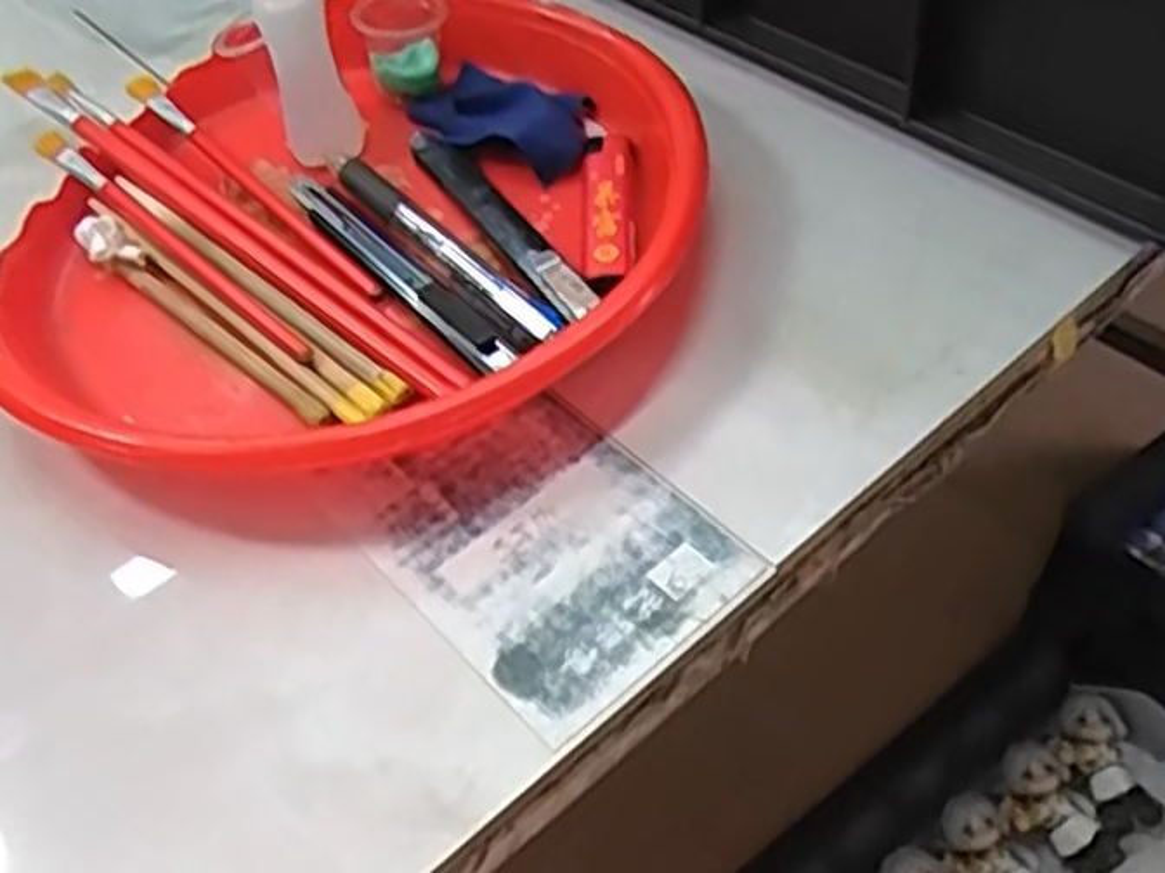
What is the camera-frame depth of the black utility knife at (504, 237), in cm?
41.2
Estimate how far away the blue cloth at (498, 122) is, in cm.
45.5
